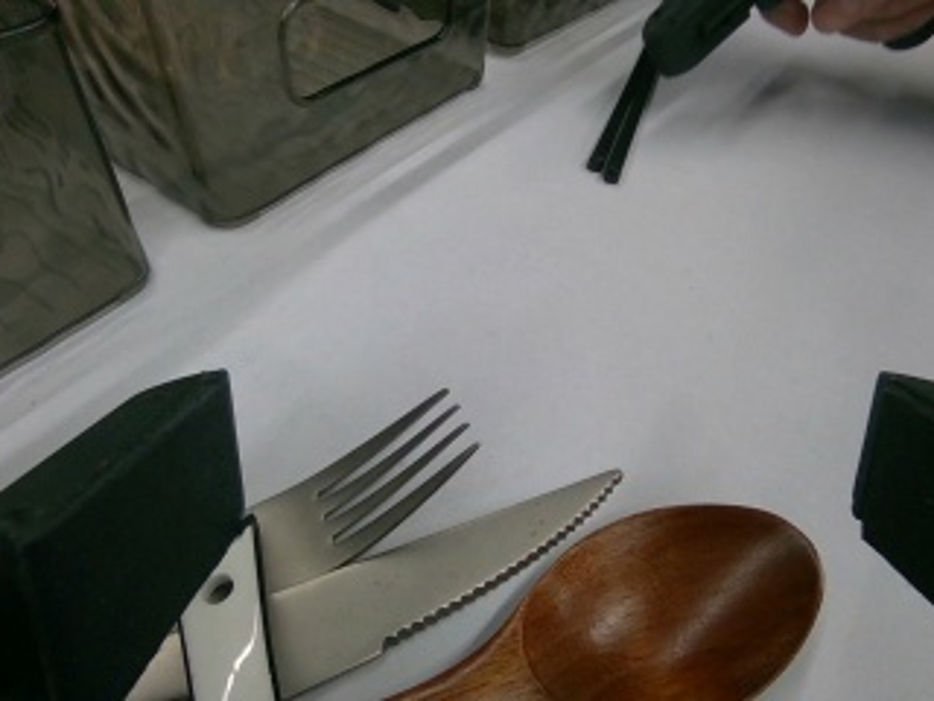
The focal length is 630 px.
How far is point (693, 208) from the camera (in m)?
0.24
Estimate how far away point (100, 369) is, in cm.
16.6
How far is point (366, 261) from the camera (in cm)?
20.5
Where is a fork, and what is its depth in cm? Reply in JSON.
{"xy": [319, 530], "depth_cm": 14.2}
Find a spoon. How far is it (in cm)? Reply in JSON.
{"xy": [669, 614], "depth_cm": 13.0}
